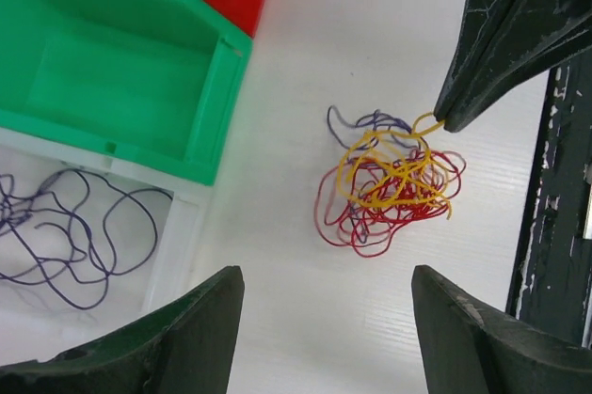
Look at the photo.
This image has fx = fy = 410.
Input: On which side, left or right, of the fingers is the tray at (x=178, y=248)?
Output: left
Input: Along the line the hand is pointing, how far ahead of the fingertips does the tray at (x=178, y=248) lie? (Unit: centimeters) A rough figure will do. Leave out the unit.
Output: 10
